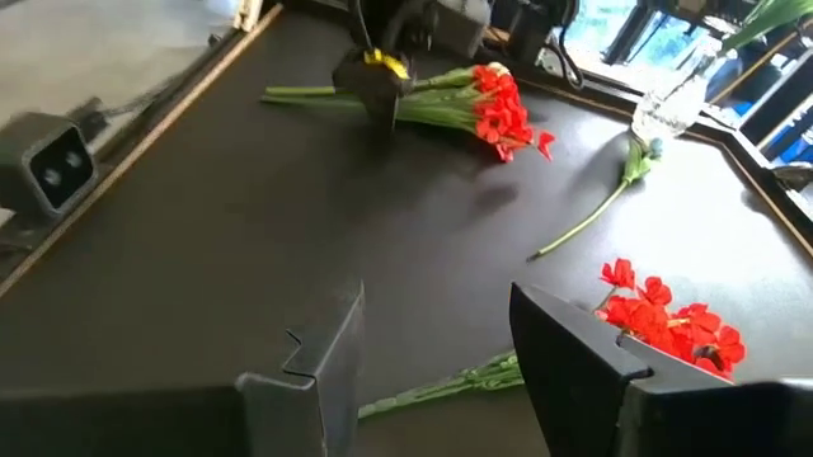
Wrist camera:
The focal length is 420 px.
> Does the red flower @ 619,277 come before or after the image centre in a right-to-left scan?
before
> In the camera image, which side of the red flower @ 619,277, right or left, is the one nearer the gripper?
left
